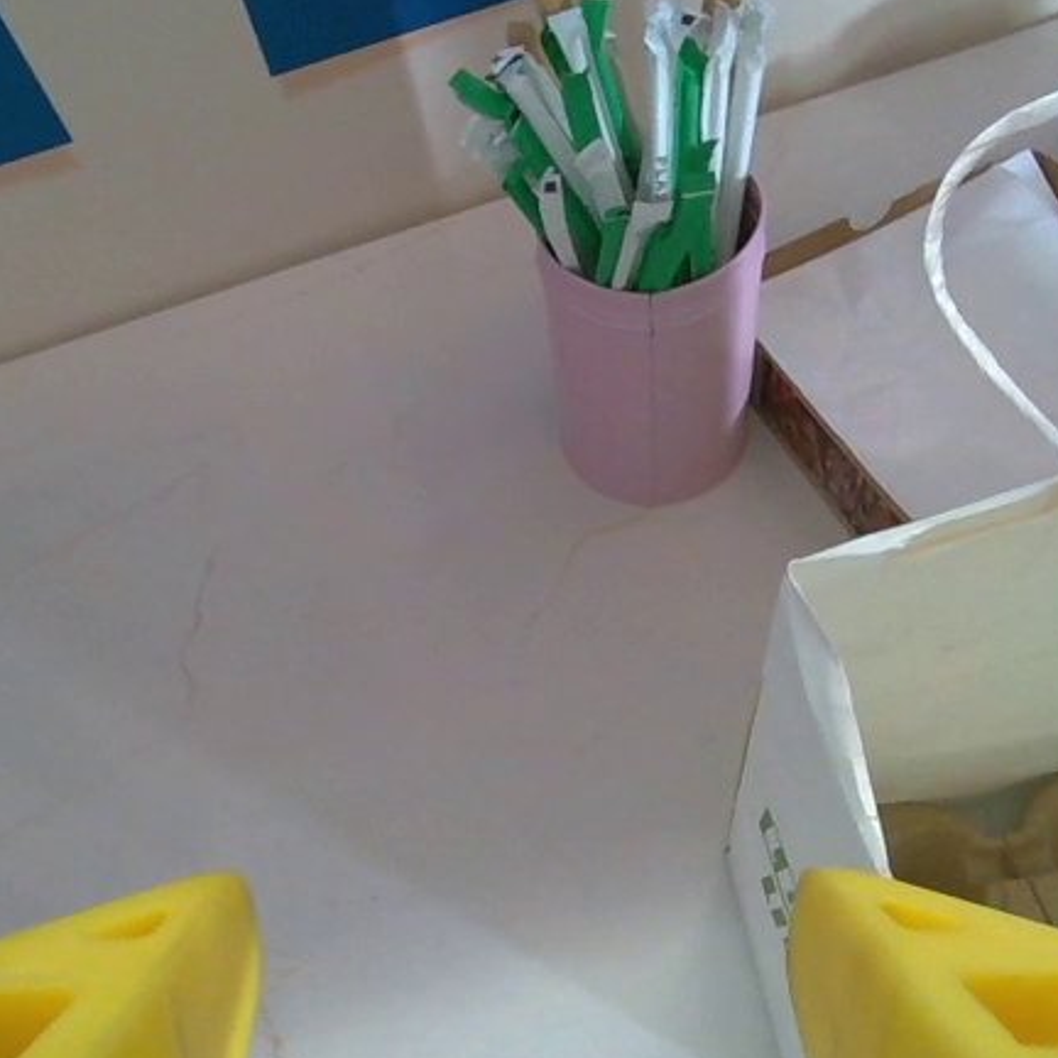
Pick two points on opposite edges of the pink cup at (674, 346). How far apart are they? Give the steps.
True span: about 9.6 cm
Opposite edges: (555, 364), (754, 335)
Span in the image = sqrt((754 - 555)^2 + (364 - 335)^2) = 201 px
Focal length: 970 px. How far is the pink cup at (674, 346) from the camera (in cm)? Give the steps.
Distance = focal length * true span / span in the image = 970 * 9.6 / 201 = 46.3 cm
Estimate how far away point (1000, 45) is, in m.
0.69
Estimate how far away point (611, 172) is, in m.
0.38
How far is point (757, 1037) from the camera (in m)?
0.39
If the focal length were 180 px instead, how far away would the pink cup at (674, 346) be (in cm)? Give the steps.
Distance = focal length * true span / span in the image = 180 * 9.6 / 201 = 8.6 cm
